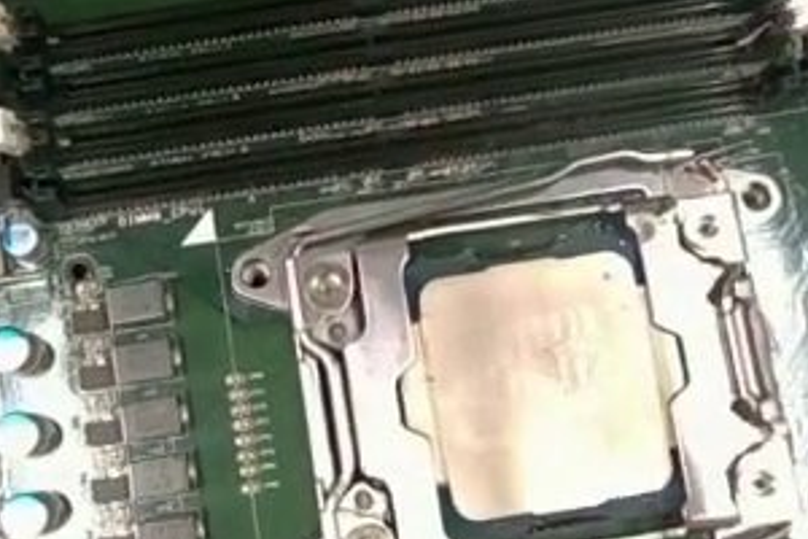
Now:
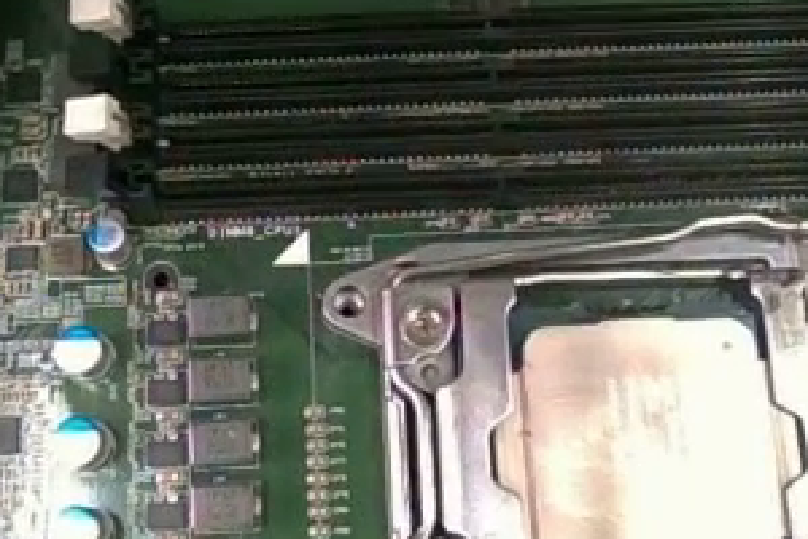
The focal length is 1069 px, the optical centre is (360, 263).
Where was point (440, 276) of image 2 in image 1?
[337, 240]
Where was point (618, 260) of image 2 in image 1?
[502, 206]
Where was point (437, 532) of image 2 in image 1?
[357, 477]
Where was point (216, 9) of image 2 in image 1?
[100, 5]
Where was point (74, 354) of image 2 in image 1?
[4, 353]
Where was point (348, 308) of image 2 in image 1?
[257, 279]
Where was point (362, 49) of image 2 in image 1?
[244, 29]
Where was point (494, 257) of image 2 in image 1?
[386, 217]
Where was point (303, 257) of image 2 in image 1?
[209, 235]
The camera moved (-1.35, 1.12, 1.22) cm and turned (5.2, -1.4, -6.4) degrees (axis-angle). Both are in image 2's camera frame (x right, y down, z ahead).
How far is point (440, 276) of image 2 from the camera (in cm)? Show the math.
Same point in image 1: (337, 240)
Lens distortion: small
Corrected for the turn = (337, 240) rotated by (-5.2, 1.4, 6.4) degrees = (360, 336)
Shift in x = 360 - 440 = -80 px
Pixels from centre = 360 - 360 = 0 px
Depth = (focal length × move right - pixels from centre × move ahead) / shift = (1069 × (-1.35) - 0 × 1.22) / (-80) = (-1443.15 - 0) / (-80) = -1443.15 / (-80) = 18.0 cm
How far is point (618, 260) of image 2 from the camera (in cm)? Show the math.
Same point in image 1: (502, 206)
Lens distortion: small
Corrected for the turn = (502, 206) rotated by (-5.2, 1.4, 6.4) degrees = (529, 321)
Shift in x = 529 - 618 = -89 px
Pixels from centre = 529 - 360 = 169 px
Depth = (focal length × move right - pixels from centre × move ahead) / shift = (1069 × (-1.35) - 169 × 1.22) / (-89) = (-1443.15 - 206.18) / (-89) = -1649.33 / (-89) = 18.5 cm
